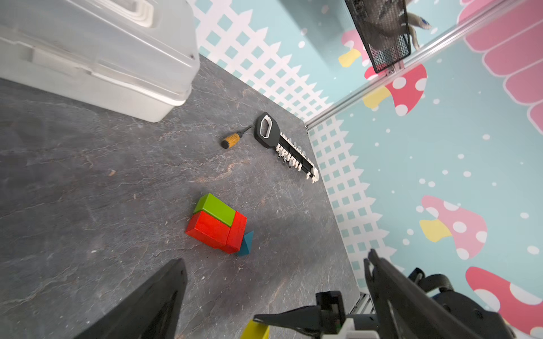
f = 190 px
* **the blue block left-right relation to gripper:** left
* **tool tip to the blue block along axis (millimeters):** 187
